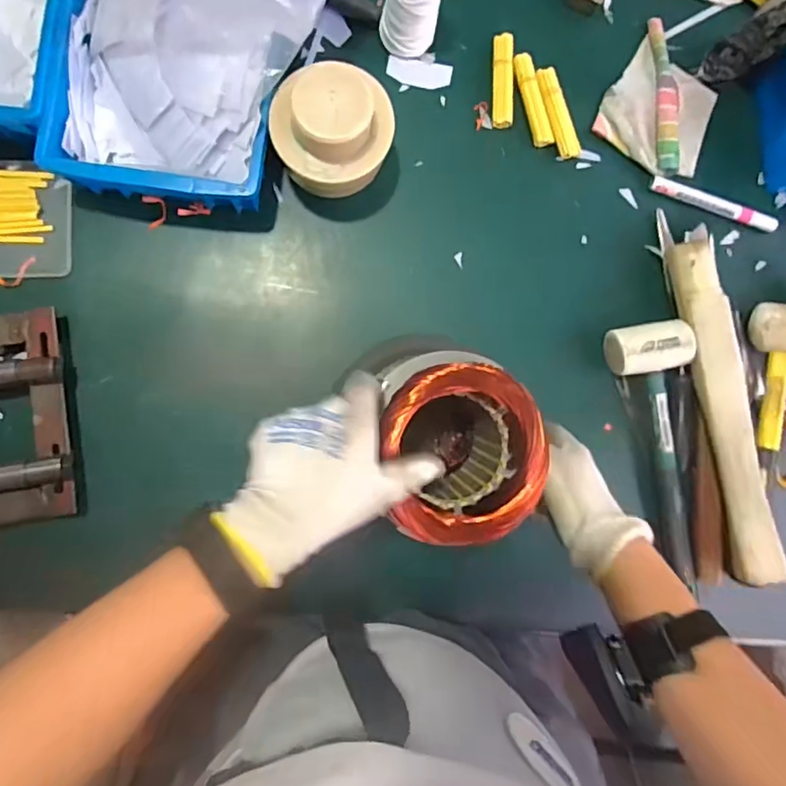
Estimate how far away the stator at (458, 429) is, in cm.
48.0
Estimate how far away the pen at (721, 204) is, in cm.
61.2
